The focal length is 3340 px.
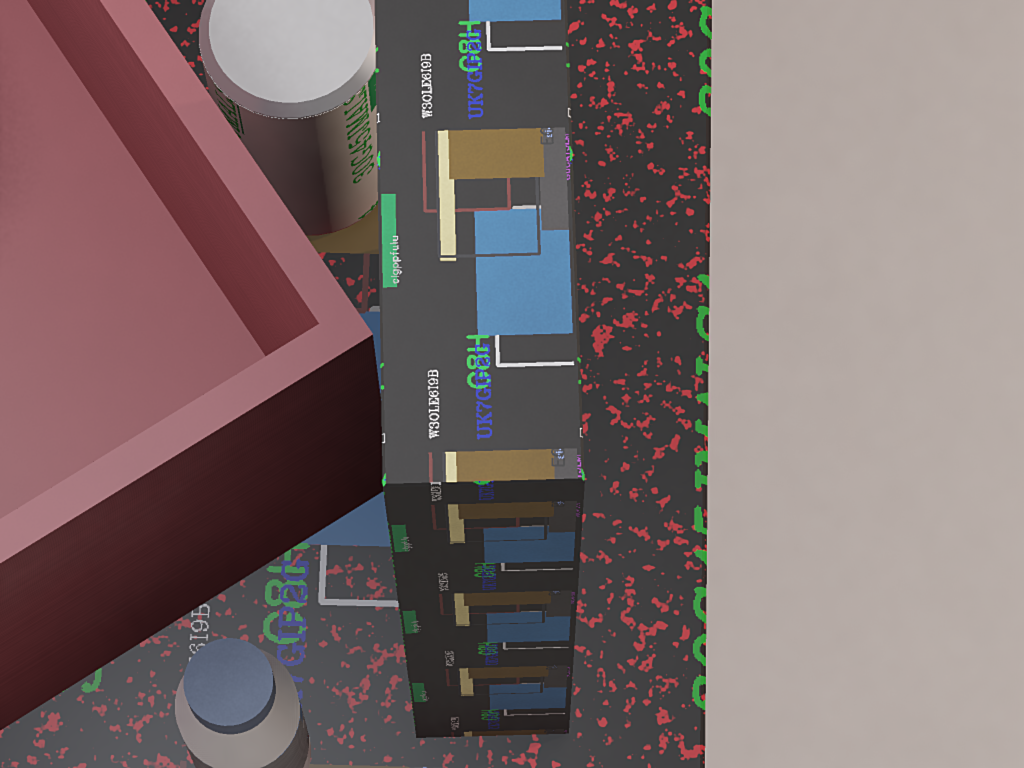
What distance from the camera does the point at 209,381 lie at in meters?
1.26

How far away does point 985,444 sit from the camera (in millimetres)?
2040

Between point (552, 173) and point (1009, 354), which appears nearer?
point (552, 173)

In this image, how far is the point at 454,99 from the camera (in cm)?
95.5

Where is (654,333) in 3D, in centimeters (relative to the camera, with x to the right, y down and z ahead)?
(5.4, -1.9, 126.7)

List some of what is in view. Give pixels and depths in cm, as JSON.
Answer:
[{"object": "box", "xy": [480, 358], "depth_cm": 93.0}]

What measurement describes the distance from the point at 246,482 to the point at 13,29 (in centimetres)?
26.0

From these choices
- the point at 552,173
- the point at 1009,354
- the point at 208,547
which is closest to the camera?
the point at 552,173

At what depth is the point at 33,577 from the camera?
1.09 meters

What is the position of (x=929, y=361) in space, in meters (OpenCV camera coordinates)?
(0.257, -0.014, 2.057)

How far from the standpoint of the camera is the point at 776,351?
2.06 metres

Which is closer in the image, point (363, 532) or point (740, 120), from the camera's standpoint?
point (363, 532)

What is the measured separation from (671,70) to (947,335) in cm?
79.4

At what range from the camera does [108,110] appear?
4.174ft

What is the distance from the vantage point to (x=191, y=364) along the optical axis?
1.26 m

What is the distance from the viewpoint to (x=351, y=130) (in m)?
1.20

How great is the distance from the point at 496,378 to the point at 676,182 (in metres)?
0.37

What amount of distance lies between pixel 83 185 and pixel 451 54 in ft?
1.17
